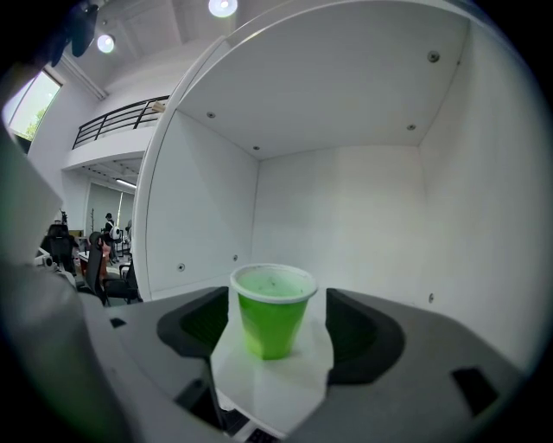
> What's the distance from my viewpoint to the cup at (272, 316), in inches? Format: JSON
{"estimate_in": 2.7}
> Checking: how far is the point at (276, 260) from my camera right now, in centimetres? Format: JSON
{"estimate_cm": 31.0}
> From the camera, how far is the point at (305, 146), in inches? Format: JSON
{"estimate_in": 10.4}
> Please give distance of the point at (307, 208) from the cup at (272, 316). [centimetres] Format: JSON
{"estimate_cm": 23.8}
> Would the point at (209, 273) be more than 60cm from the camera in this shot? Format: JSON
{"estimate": false}
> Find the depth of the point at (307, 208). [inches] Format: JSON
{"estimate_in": 11.0}
